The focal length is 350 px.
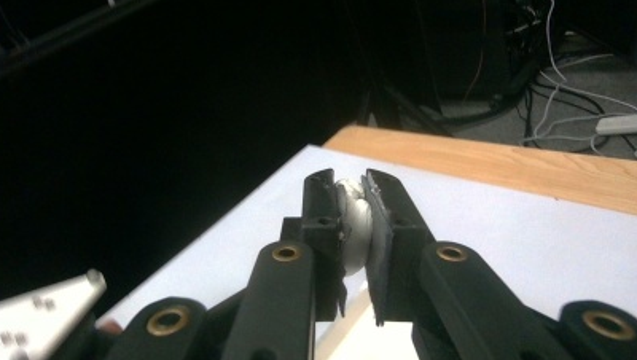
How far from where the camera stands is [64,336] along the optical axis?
0.583 ft

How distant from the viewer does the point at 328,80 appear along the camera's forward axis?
139.9cm

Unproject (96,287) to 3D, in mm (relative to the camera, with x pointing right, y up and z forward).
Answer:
(-131, -63, 201)

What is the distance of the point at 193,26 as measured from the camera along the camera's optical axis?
1032 mm

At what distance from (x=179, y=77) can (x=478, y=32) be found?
1.12 m

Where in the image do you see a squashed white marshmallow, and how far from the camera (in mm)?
[355, 226], 92 mm

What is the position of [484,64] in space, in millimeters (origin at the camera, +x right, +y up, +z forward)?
(674, 468, 1404)

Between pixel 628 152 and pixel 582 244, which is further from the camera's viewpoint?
pixel 628 152

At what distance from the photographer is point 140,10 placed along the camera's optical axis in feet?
3.11

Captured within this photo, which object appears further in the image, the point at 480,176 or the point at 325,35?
the point at 325,35

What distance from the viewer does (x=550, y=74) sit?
157.4 centimetres

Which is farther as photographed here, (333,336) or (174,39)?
(174,39)

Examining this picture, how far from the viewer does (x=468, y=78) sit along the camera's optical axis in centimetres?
146.3

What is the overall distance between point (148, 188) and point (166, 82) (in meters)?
0.32

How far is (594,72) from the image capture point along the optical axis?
145.0cm

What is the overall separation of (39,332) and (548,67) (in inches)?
77.39

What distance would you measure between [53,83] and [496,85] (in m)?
1.53

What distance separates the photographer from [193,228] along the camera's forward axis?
114.4 centimetres
